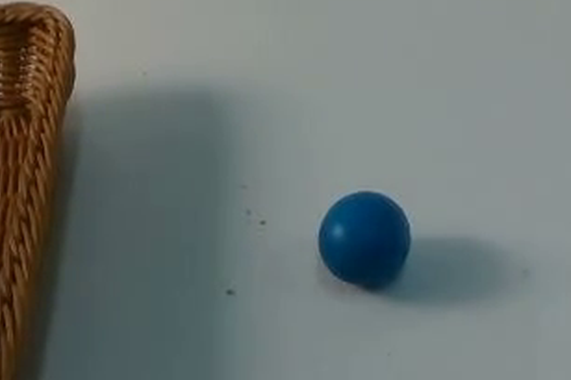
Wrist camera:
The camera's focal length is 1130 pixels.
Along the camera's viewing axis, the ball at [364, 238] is 509 mm out.
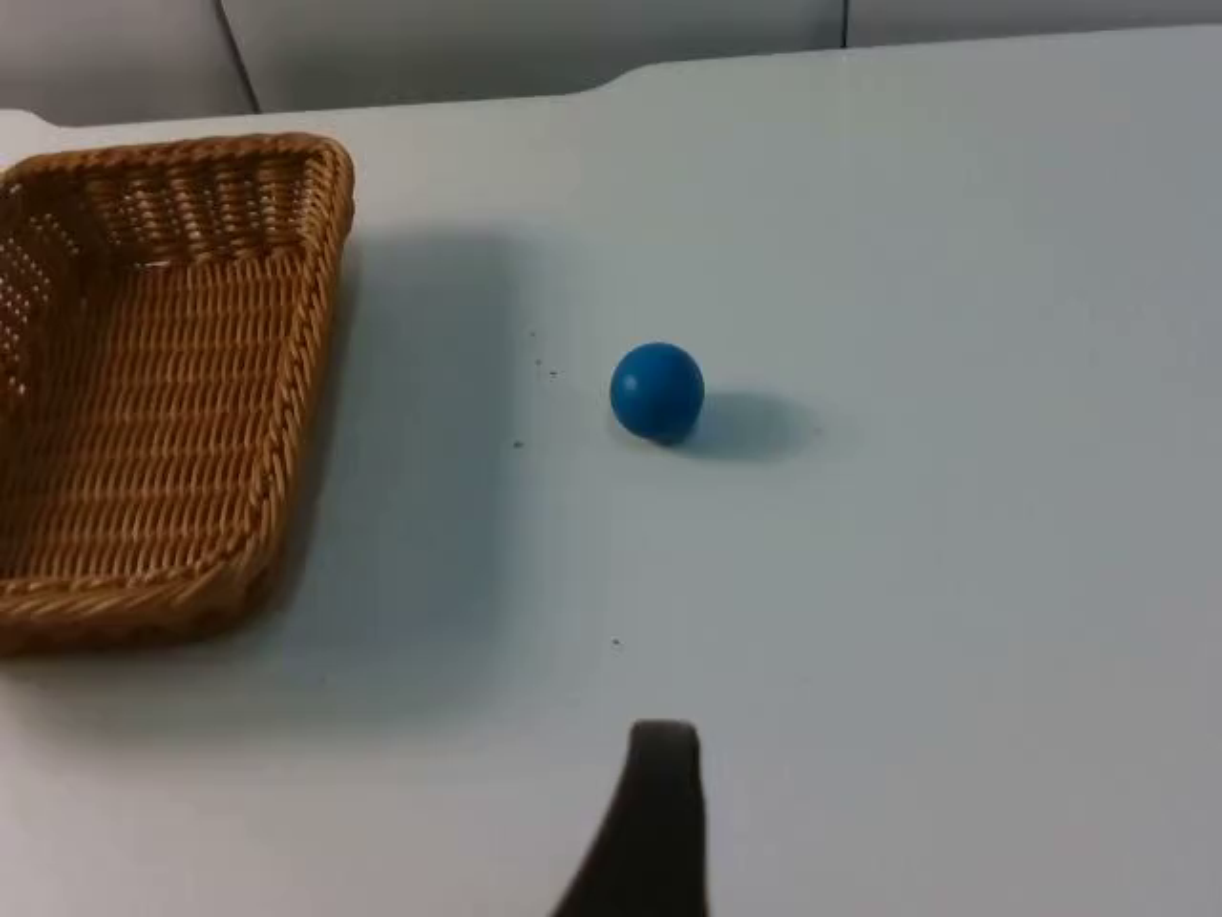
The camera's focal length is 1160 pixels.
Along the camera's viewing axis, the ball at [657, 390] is 508 mm out.
